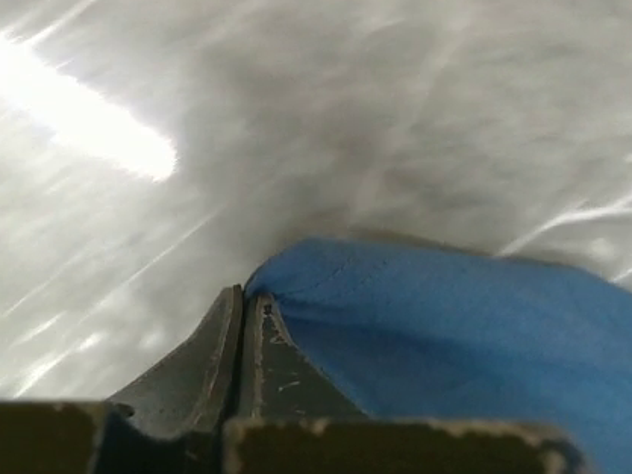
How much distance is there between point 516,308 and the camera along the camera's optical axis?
0.18 m

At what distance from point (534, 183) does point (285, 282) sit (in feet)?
0.25

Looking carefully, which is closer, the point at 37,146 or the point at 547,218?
the point at 37,146

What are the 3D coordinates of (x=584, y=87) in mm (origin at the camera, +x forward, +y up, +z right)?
(167, 41, 73)

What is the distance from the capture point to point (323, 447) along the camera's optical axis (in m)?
0.03

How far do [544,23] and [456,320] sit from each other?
0.09m

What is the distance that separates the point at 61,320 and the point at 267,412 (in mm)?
123

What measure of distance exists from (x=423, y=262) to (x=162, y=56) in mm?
94

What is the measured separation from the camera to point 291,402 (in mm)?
82

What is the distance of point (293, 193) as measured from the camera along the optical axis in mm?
170

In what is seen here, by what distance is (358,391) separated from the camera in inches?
7.39

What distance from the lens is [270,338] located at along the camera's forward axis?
0.11 m

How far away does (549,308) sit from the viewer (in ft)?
0.61

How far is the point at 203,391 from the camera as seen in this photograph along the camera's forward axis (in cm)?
8.5

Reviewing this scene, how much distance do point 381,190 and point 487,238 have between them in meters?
0.04

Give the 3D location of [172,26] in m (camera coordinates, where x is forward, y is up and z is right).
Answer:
(0.151, 0.054, -0.037)

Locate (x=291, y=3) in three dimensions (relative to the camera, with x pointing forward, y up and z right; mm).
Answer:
(152, 60, -6)

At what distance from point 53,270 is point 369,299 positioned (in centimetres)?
9.4

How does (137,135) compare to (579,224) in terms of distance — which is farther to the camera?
(579,224)

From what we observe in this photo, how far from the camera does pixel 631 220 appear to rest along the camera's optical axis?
18.3 cm
